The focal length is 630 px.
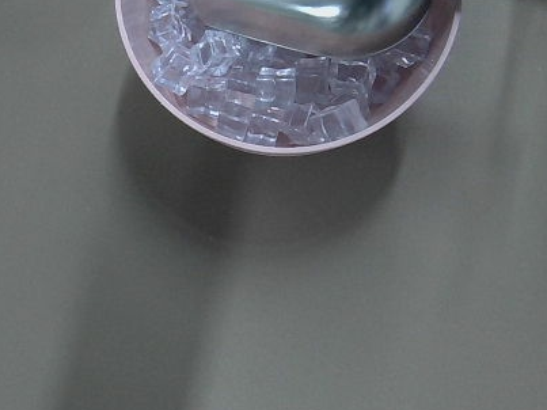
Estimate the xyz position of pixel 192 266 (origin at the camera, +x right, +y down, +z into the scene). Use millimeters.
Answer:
(-56, 42, 426)

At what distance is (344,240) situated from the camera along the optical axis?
43.3cm

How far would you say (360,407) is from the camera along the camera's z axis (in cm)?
41.5

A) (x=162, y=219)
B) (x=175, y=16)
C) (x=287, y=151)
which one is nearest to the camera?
(x=287, y=151)

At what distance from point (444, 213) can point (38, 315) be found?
28.5 cm

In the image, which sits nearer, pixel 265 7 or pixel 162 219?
pixel 265 7

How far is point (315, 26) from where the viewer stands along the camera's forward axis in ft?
1.173

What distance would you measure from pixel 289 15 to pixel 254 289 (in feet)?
0.586

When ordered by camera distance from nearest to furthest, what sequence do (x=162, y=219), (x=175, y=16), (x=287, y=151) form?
(x=287, y=151) → (x=175, y=16) → (x=162, y=219)

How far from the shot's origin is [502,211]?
441 millimetres

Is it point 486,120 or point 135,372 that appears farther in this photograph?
point 486,120

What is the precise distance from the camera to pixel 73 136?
0.437 meters

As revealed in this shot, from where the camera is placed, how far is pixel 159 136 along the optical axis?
1.442 feet

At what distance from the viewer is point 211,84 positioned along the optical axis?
0.392 m

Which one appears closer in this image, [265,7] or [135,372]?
[265,7]

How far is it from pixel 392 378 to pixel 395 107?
0.178 meters

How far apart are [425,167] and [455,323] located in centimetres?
10.6

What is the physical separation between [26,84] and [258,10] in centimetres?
18.8

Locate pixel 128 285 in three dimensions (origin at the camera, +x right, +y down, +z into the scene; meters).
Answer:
(-0.099, 0.055, 0.422)

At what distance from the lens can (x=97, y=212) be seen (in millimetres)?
429

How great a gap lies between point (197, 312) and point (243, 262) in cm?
4.6

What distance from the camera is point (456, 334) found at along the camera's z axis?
16.76 inches

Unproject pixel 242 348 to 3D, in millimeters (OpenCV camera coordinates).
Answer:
(-21, 96, 418)
